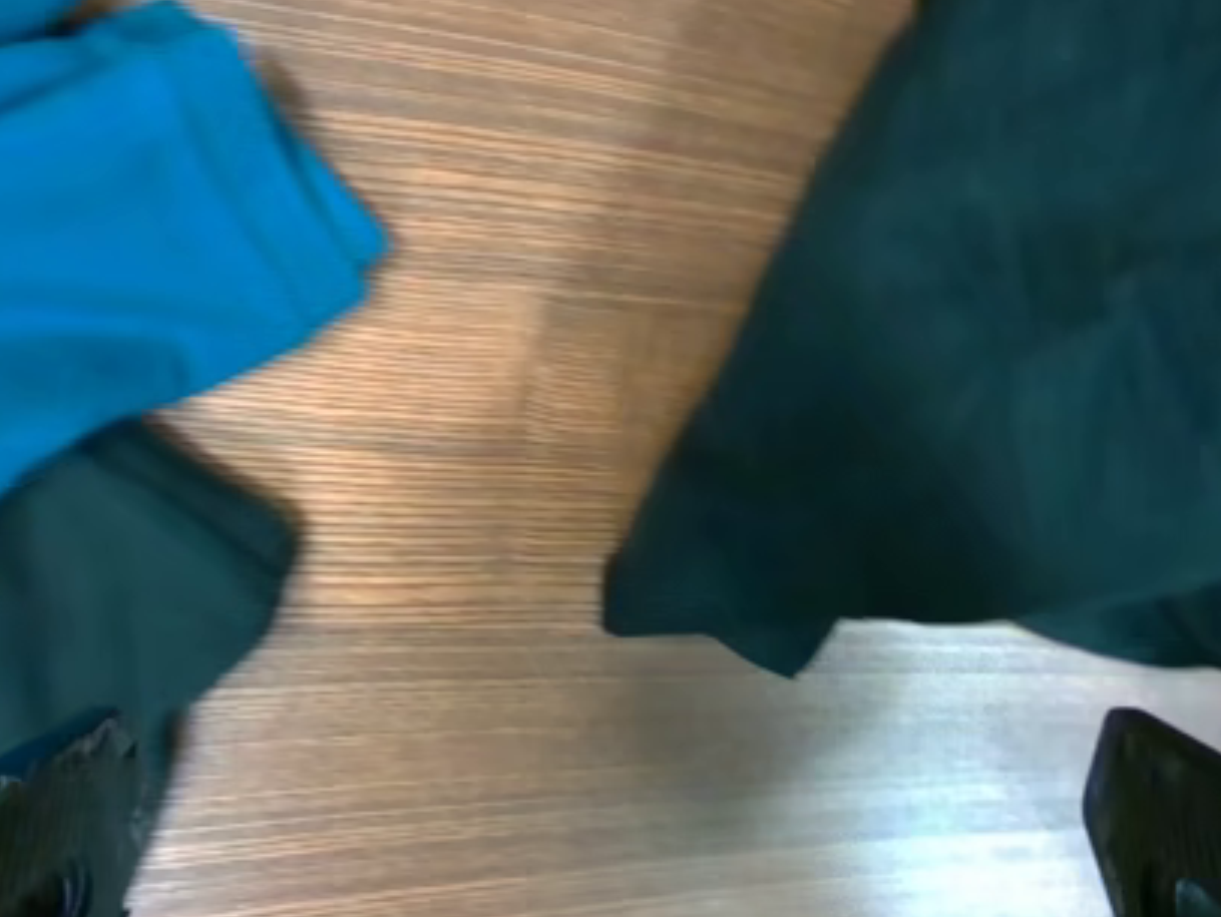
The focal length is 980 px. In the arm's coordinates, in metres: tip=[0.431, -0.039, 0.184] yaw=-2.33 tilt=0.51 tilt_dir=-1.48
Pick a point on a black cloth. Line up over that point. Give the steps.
Black cloth: at (103, 593)
Going straight down, the gripper lands at: (383, 472)
Error right in the image ~ -0.070 m
Error up in the image ~ -0.025 m
Image right, in the arm's axes = (cos(yaw), sin(yaw)) = (cos(-2.33), sin(-2.33)) = (-0.688, -0.725)
Image up, in the arm's axes = (-sin(yaw), cos(yaw)) = (0.725, -0.688)
Move = error right * image right + error up * image up = -0.070 * (-0.688, -0.725) + (-0.025) * (0.725, -0.688) = (0.030, 0.068) m
New position = tip + move = (0.431, -0.039) + (0.030, 0.068) = (0.461, 0.029) m
Length of the move = sqrt(0.030**2 + 0.068**2) = 0.074 m
Lined up before the move (within 0.02 m)? 0.074 >= 0.02, so no
